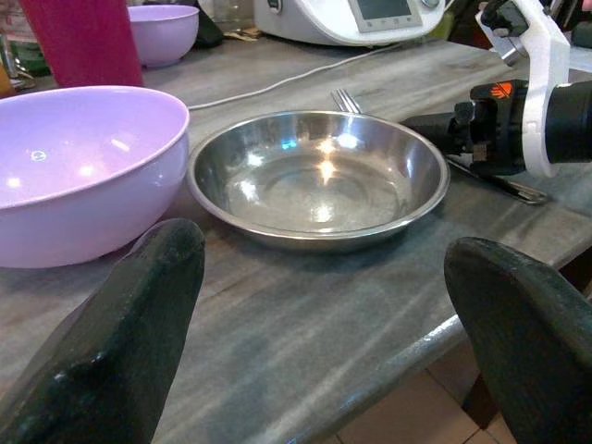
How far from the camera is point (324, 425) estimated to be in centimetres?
14.1

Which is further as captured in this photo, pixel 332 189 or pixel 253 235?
pixel 332 189

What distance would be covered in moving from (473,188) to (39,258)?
263 millimetres

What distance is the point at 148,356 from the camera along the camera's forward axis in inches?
2.58

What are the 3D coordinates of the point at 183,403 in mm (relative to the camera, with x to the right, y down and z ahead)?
(-45, 71, 144)

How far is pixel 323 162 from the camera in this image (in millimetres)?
278

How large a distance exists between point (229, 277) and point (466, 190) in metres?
0.173

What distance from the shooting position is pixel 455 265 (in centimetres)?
9.6

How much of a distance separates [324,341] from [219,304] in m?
0.054

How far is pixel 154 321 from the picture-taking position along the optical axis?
2.66 inches

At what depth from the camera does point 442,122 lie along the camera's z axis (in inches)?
10.29

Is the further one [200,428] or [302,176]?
[302,176]

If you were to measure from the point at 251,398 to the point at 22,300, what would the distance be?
0.128 meters

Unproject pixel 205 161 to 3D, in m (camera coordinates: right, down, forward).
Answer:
(-0.060, -0.038, 0.241)

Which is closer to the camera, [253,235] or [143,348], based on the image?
[143,348]

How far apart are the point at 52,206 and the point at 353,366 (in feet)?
0.461

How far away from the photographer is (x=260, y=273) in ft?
0.653

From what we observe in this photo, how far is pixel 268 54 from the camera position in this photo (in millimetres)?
567

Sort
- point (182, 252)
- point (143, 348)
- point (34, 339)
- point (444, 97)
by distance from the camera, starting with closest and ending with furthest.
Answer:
1. point (143, 348)
2. point (182, 252)
3. point (34, 339)
4. point (444, 97)

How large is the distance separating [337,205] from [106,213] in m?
0.134

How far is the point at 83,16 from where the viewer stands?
34.4cm

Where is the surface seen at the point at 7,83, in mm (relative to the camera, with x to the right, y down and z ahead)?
(-302, -141, 387)

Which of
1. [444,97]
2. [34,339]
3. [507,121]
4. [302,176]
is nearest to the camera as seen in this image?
[34,339]
